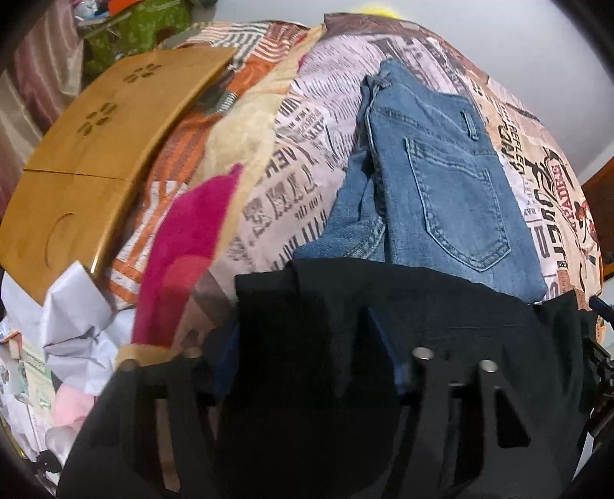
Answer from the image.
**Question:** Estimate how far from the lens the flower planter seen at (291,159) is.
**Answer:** no flower planter in this image

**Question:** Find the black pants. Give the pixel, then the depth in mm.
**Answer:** (441,307), 129 millimeters

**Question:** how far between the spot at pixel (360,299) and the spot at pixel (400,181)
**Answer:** about 107 millimeters

